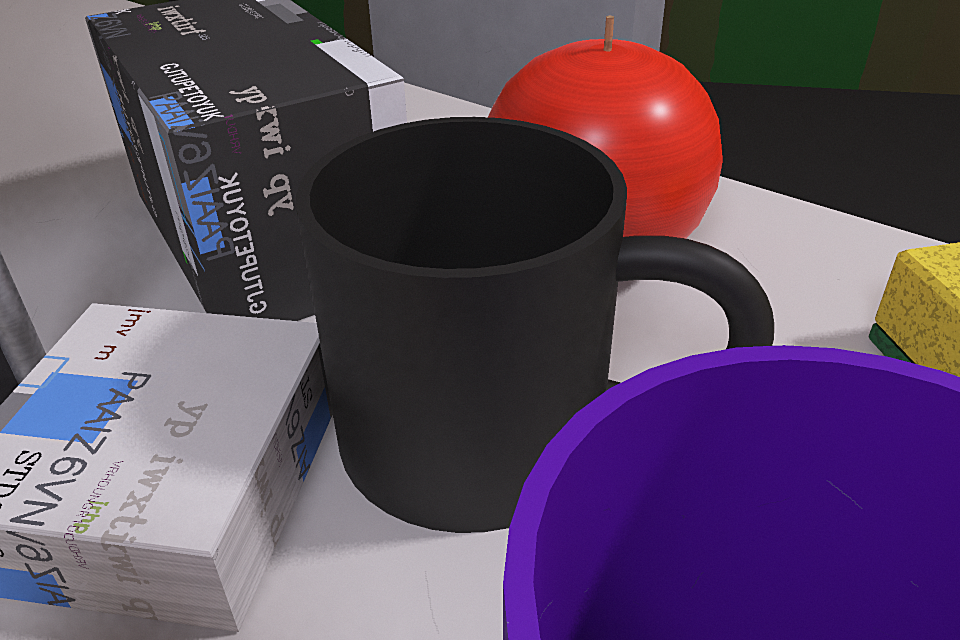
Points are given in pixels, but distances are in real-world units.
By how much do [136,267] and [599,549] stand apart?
9.28 inches

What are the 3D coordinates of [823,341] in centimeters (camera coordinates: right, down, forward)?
(10.8, 0.7, 25.8)

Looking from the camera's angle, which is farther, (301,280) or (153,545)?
(301,280)

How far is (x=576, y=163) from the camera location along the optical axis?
202 millimetres

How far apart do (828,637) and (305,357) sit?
0.135m

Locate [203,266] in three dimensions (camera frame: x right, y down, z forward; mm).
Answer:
(-82, -16, 242)

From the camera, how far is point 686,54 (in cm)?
285.3

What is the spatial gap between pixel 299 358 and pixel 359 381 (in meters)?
0.036

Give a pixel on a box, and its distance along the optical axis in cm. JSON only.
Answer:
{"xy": [158, 462], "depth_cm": 18.3}

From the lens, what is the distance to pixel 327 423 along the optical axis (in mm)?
230

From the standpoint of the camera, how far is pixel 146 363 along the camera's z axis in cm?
21.1

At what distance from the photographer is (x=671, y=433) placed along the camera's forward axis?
0.112 metres

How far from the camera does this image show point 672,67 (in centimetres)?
25.5

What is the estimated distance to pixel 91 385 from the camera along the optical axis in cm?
20.4

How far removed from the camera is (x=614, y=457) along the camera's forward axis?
0.351 feet

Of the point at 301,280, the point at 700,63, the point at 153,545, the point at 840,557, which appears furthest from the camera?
the point at 700,63

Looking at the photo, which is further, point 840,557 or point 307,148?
point 307,148

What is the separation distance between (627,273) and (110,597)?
135mm
